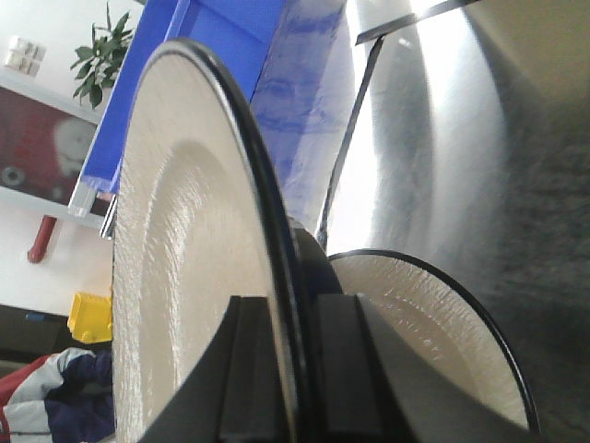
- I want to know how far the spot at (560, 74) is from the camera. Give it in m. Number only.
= 0.340
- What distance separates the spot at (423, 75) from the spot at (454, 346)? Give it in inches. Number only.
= 11.0
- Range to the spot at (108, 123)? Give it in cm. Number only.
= 87.9
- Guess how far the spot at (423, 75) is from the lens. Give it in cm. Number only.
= 46.3
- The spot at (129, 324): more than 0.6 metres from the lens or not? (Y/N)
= N
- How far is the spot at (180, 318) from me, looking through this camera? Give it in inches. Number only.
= 9.3
